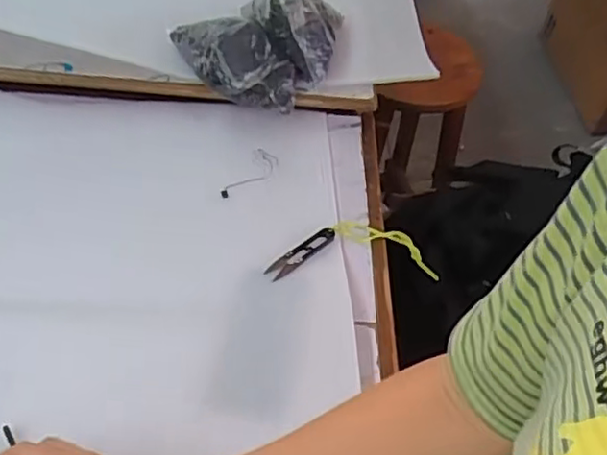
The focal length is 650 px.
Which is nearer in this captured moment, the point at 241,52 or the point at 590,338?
the point at 590,338

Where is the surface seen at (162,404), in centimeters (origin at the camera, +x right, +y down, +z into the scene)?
(-12.7, 16.0, 57.5)

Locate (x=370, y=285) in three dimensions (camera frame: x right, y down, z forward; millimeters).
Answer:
(74, 64, 715)

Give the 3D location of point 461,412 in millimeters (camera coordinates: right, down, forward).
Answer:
(91, 107, 373)

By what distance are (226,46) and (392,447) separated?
1.796ft

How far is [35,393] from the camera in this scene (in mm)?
565

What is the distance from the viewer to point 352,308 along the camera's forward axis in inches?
27.14

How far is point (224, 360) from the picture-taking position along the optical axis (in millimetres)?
608

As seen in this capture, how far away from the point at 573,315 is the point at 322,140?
1.995ft

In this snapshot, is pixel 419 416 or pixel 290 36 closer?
pixel 419 416

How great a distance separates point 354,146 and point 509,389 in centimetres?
57.9

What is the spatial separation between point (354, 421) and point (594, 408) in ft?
0.623

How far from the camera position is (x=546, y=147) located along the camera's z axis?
2443 mm

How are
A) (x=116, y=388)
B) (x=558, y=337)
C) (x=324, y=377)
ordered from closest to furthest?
(x=558, y=337) < (x=116, y=388) < (x=324, y=377)

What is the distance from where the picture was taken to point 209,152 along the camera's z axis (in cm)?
81.7

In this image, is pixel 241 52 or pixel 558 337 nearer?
pixel 558 337

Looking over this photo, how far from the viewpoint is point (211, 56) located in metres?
0.790

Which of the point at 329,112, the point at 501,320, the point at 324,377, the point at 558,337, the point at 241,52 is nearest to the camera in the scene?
the point at 558,337

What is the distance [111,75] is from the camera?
81.7cm

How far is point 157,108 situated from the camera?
2.795ft

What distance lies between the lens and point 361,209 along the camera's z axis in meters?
0.790

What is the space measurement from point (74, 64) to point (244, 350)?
1.474 ft

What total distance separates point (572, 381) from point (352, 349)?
1.366 feet
